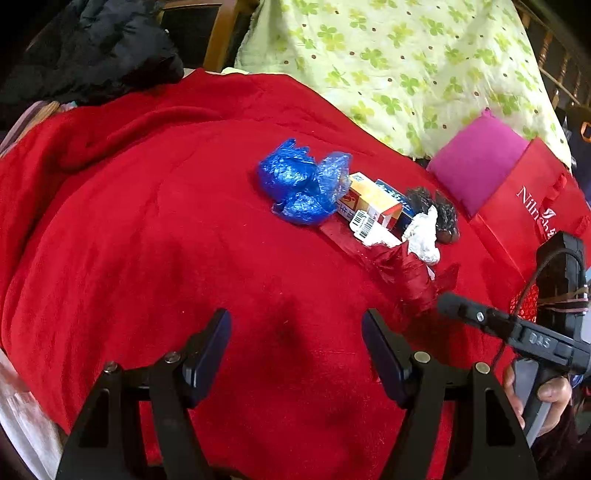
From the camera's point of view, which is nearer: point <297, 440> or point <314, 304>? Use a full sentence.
In this photo, of point <297, 440> and point <314, 304>, the one closer to the camera is point <297, 440>.
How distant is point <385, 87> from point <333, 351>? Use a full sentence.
The distance separating point <333, 351> and point <385, 87> is roughly 101.2 centimeters.
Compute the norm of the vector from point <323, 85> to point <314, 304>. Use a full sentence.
The distance from point <323, 85> to point <314, 304> is 80.8 centimeters.
